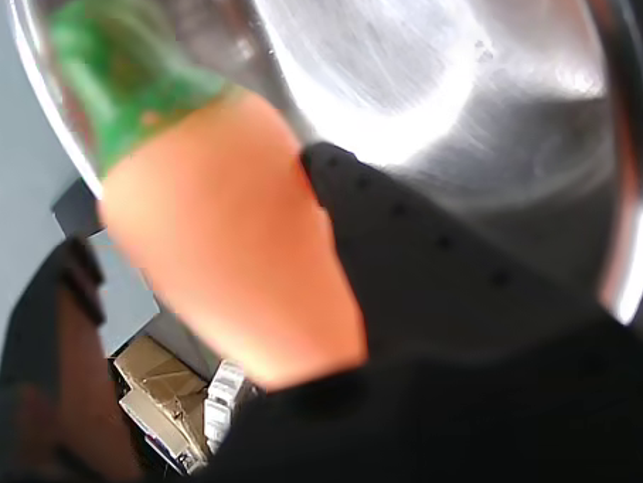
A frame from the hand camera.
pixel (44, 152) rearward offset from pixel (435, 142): 20.2 cm
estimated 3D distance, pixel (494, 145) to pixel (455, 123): 1.7 cm
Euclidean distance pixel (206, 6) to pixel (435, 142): 10.8 cm
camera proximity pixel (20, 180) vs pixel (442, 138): Pixel (442, 138)
